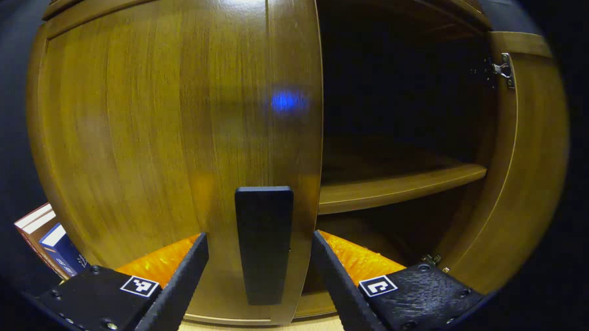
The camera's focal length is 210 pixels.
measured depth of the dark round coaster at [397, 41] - Dark round coaster not found.
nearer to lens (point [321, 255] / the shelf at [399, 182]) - Point [321, 255].
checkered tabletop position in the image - No checkered tabletop in view.
